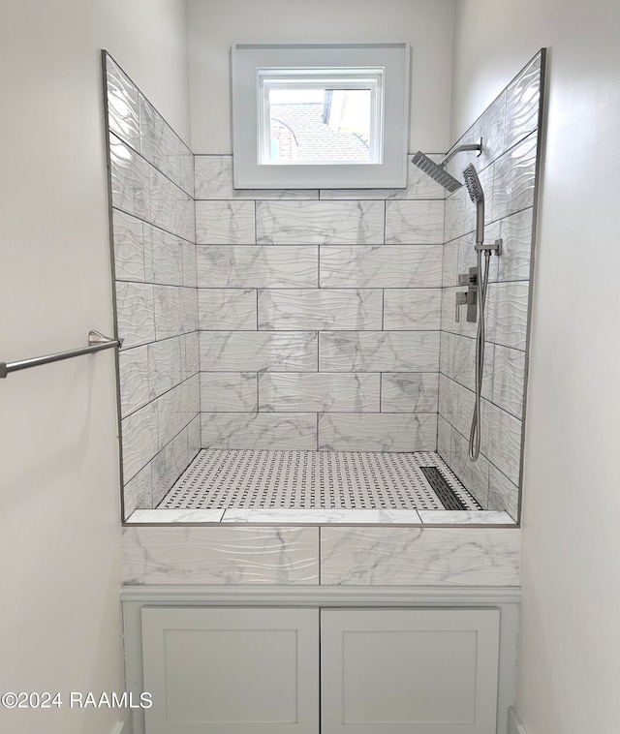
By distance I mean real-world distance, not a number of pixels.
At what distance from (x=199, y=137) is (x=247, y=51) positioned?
16.3 inches

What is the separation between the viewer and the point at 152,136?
1.85 meters

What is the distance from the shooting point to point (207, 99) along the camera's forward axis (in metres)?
2.42

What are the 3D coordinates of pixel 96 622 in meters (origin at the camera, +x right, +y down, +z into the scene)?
(-0.55, 0.66, 1.43)

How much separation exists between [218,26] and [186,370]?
1485mm

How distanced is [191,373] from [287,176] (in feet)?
3.19

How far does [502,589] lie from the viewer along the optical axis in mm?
1623

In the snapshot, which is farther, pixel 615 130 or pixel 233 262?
pixel 233 262

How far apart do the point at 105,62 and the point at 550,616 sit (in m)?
1.82

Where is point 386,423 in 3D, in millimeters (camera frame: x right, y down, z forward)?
(362, 270, 2619)

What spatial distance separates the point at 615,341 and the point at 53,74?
4.18 ft

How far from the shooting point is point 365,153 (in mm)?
2502

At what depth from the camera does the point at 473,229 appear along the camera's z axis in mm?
2035

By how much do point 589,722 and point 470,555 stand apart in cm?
51

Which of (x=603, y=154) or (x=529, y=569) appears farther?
(x=529, y=569)

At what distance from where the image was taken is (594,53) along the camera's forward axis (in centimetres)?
115

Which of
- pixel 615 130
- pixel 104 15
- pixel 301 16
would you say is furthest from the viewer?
pixel 301 16

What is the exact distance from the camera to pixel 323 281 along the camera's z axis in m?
2.52

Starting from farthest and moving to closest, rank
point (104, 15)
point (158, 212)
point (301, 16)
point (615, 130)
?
point (301, 16) > point (158, 212) > point (104, 15) > point (615, 130)

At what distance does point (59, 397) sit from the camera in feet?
3.90

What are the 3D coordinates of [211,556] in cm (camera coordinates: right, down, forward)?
(-29, 56, 162)

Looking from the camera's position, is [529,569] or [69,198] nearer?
[69,198]

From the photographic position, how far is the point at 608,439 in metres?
1.09
